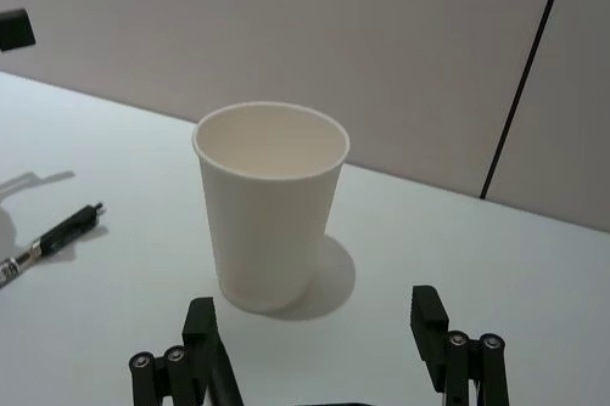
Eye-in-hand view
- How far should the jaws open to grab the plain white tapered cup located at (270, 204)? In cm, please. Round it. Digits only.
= 7
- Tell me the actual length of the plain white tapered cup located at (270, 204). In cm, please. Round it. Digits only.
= 13
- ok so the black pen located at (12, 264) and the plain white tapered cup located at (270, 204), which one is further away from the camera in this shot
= black pen
